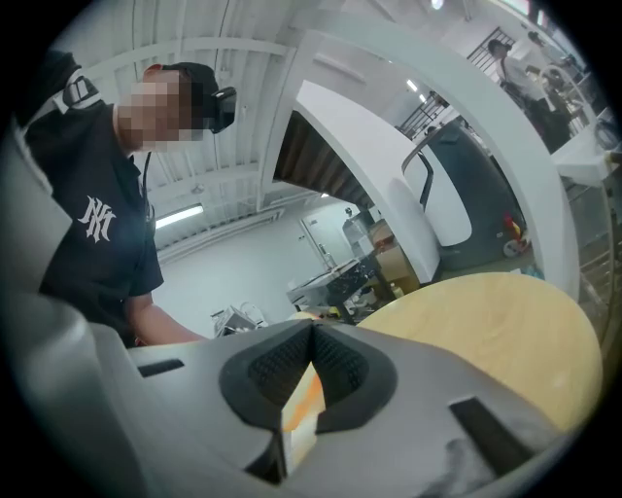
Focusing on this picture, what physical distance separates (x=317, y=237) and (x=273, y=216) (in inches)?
50.77

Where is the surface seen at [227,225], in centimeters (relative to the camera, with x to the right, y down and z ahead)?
(-179.7, -50.2, 290.0)

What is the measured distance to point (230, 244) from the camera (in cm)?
310.3

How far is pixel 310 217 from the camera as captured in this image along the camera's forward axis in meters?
4.105

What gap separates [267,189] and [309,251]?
6.126ft

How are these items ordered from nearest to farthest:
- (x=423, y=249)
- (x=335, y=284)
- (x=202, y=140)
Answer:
(x=335, y=284) < (x=423, y=249) < (x=202, y=140)

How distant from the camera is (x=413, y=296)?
1.381 feet

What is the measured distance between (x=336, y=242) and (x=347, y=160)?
3155 mm

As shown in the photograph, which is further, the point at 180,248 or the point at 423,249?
the point at 180,248

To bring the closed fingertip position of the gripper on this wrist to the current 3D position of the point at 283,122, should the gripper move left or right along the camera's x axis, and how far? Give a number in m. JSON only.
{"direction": "left", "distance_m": 0.325}

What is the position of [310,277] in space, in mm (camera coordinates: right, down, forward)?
(-16, 718, 3542)

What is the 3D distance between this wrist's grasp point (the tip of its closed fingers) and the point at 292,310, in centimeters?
331.7

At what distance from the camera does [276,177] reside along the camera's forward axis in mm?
2413

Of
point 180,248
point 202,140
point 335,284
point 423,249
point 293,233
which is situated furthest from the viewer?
point 293,233

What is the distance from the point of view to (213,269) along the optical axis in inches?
110.23

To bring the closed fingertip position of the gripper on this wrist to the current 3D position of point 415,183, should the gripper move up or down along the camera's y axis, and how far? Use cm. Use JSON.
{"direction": "up", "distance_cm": 57.9}

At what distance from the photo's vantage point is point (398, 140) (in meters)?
2.063

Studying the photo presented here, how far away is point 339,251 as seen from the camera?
411.0 centimetres

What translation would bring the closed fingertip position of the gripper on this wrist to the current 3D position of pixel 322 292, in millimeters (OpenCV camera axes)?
(76, 221, 786)

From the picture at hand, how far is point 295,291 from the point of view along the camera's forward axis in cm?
136.2

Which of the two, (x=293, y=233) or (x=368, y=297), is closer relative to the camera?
(x=368, y=297)

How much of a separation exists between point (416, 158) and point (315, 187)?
6.858 ft

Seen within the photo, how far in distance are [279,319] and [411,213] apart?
303.7 centimetres

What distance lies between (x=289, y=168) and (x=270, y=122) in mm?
1000

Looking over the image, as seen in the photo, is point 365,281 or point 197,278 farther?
point 197,278

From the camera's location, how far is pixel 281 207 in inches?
134.82

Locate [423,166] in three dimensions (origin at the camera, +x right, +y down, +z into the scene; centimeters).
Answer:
(82.5, -60.2, 84.2)
